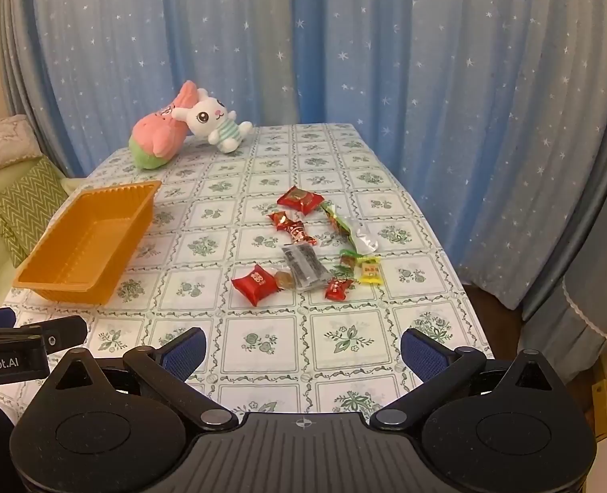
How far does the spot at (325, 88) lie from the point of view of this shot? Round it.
I'd say 86 centimetres.
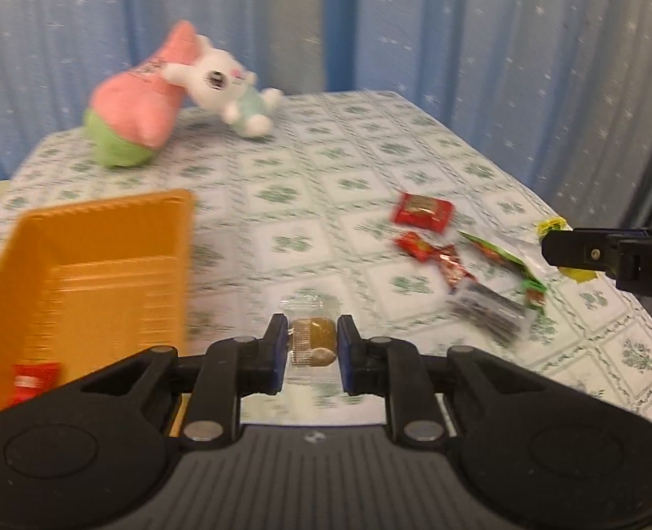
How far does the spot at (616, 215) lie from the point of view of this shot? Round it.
I'd say 102 centimetres.
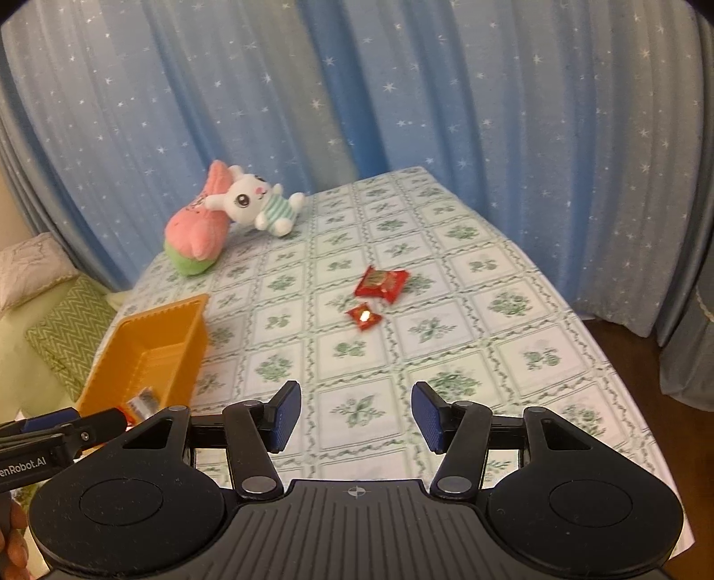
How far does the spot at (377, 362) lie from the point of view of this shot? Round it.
I'd say 37 centimetres.
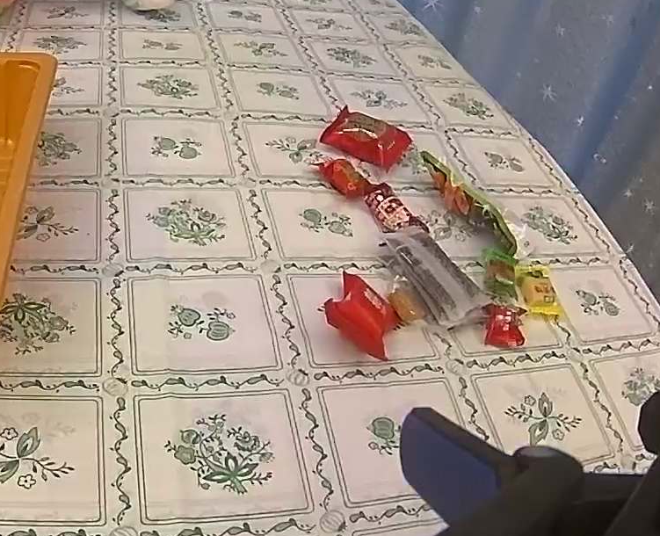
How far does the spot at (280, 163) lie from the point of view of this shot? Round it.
I'd say 51 centimetres.
